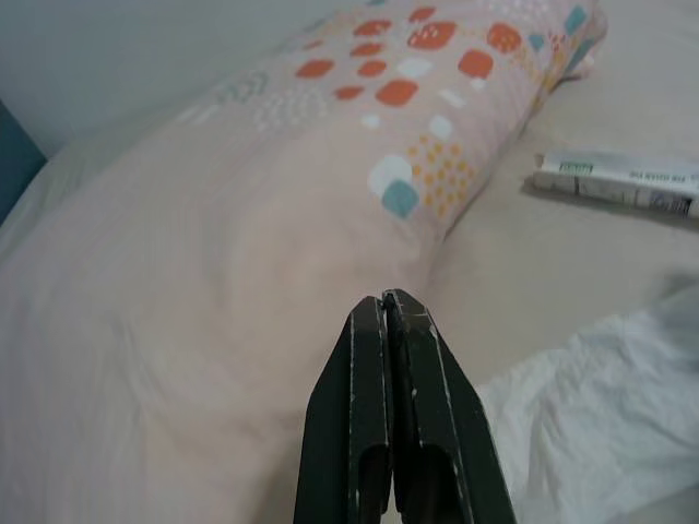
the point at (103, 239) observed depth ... 26.8 cm
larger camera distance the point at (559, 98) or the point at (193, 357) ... the point at (559, 98)
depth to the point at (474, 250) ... 34.5 cm
